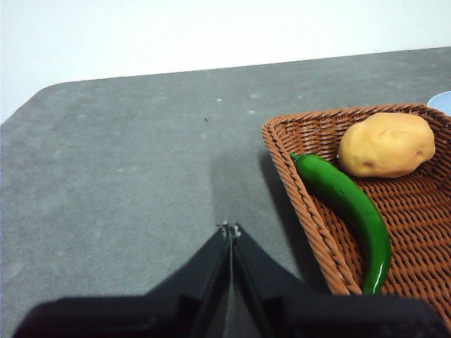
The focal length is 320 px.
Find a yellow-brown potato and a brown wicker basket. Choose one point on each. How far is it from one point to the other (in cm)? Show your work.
Yellow-brown potato: pixel (384, 146), depth: about 29.2 cm
Brown wicker basket: pixel (412, 202), depth: about 29.4 cm
Offset across the image: about 5.8 cm
Depth offset = 29.4 - 29.2 = 0.2 cm
Distance = sqrt(offset across the image^2 + depth offset^2) = sqrt(5.8^2 + 0.2^2) = 5.8 cm
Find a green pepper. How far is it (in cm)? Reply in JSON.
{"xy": [335, 189], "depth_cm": 27.7}
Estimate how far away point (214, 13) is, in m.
0.637
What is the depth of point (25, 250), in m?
0.288
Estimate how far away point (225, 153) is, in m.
0.406
